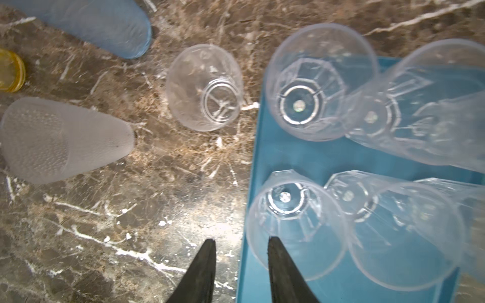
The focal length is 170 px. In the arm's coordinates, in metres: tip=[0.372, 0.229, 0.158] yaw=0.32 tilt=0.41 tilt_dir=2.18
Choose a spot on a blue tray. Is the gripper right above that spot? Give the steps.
Blue tray: at (317, 159)
Spot straight below the gripper: (250, 207)
Gap right in the picture ≈ 0.081 m
Gap up in the picture ≈ 0.031 m
Picture right, in the arm's axes = (cos(yaw), sin(yaw)) = (cos(0.32), sin(0.32)) = (0.949, 0.315)
Picture up, in the arm's axes = (-sin(yaw), cos(yaw)) = (-0.315, 0.949)
Move = gap right * picture right + gap up * picture up = 0.081 * (0.949, 0.315) + 0.031 * (-0.315, 0.949) = (0.067, 0.055) m
New position = tip + move = (0.372, 0.229) + (0.067, 0.055) = (0.439, 0.284) m
Distance to move = sqrt(0.067^2 + 0.055^2) = 0.087 m
Lined up (within 0.02 m)? 0.087 >= 0.02, so no
